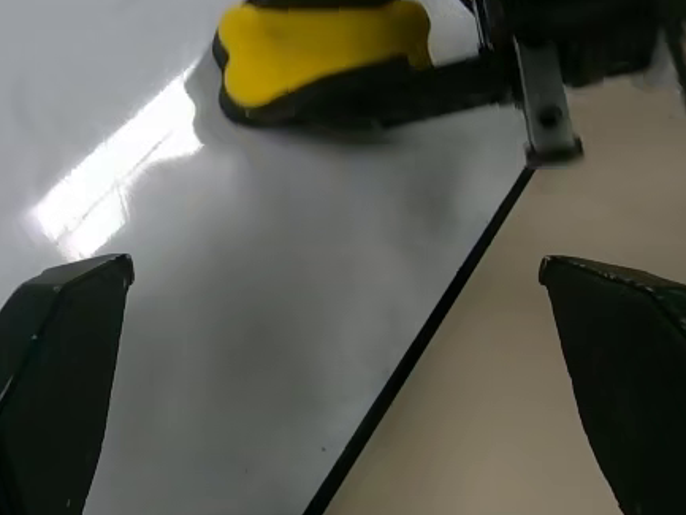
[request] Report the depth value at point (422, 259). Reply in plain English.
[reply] Around 205mm.
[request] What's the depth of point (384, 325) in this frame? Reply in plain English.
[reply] Somewhere near 193mm.
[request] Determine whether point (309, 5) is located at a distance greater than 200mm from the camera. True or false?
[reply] False
